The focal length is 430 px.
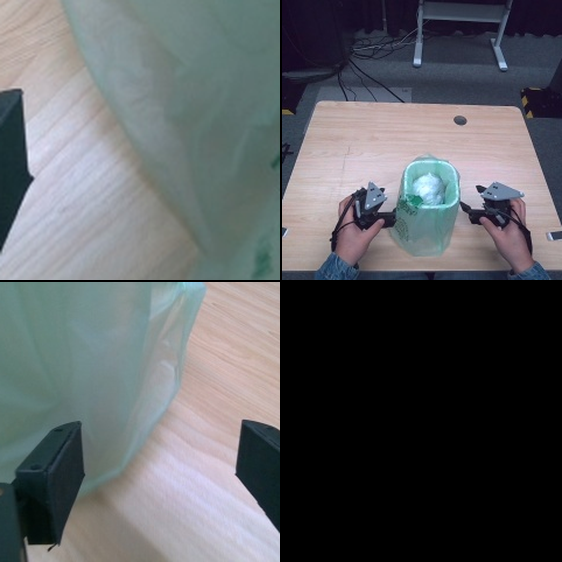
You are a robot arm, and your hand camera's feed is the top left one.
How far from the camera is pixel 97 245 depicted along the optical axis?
5.87 inches

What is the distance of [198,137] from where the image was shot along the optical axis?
0.168 metres

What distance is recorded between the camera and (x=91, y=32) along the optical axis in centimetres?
19.7

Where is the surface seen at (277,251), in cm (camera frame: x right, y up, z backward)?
(4.1, -3.3, -13.2)

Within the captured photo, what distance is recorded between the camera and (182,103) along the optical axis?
0.176m

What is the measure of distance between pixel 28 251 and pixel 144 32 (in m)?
0.107

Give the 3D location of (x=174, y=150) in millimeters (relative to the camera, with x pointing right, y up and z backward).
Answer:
(13, -4, -167)

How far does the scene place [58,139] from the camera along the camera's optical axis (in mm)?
171

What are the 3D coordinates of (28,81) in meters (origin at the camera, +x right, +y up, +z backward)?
(-0.049, 0.026, -0.186)

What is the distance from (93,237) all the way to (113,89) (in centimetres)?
6.3

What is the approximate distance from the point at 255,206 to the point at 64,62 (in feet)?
0.340

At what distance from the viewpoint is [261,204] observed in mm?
147

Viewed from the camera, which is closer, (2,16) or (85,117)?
(85,117)

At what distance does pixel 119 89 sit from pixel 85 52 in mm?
26

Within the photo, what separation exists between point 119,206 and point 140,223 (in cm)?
1.0

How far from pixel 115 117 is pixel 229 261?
0.232ft

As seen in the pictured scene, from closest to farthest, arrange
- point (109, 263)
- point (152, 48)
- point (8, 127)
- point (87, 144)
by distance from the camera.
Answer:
point (8, 127), point (109, 263), point (87, 144), point (152, 48)

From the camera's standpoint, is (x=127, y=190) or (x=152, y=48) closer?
(x=127, y=190)

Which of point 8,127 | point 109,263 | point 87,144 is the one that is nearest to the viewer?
point 8,127

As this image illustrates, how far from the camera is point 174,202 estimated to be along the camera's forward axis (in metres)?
0.157

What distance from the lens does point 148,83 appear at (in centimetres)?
18.2

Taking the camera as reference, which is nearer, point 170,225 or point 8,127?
point 8,127

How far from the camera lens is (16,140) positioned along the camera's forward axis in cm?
10.5
